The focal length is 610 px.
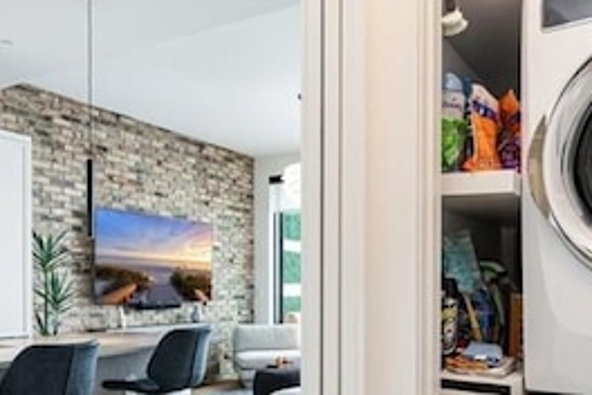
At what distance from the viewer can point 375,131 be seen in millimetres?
1201

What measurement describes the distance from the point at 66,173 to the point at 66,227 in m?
0.51

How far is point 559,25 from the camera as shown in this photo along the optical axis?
127cm

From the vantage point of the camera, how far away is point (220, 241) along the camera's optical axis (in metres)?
7.77

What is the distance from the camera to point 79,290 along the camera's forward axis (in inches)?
237

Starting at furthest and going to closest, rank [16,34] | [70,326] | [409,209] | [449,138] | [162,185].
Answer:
[162,185] > [70,326] > [16,34] > [449,138] > [409,209]

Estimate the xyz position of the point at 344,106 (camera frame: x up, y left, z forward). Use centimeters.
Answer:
(16, -10, 120)

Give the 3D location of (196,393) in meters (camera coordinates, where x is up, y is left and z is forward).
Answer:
(-2.13, 1.06, 6.38)

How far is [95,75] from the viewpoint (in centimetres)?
545

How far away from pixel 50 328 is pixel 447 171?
5.13m

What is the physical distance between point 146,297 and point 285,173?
8.02 ft

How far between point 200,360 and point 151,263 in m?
3.60

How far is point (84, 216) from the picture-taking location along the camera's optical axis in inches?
245

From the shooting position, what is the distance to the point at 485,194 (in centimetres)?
132

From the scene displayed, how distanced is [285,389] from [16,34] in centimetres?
317

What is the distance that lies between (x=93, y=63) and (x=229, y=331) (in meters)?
3.71

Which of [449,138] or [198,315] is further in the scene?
[198,315]

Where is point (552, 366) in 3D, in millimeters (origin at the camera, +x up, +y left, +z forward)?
(-349, -530, 1166)

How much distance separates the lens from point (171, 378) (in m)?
3.11

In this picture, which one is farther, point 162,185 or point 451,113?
point 162,185

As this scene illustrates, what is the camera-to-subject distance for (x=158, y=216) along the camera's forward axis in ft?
22.6

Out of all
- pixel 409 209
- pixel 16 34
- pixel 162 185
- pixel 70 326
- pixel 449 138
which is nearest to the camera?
pixel 409 209

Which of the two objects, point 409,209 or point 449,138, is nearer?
point 409,209
